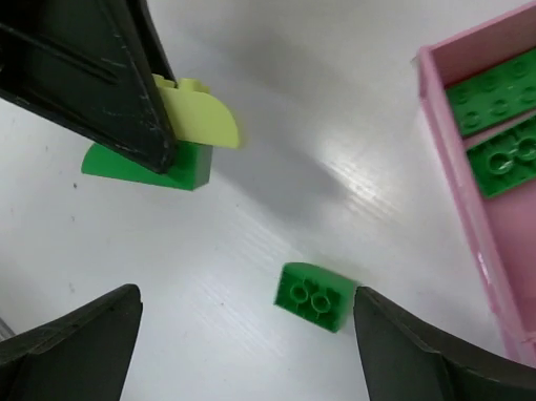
remaining end effector advance to the dark green lego at column 313, row 293? Tell me briefly. About 63 mm along the axis.
Depth to the pink container at column 521, row 232, please. Tell me briefly. Around 248 mm.
How far should you strafe to line up with the dark green lego at column 313, row 293? Tell me briefly. Probably 38 mm to the right.
Give the horizontal offset in the image from the fingertips to the pink container at column 521, row 232. Tell me briefly. Around 163 mm to the right.
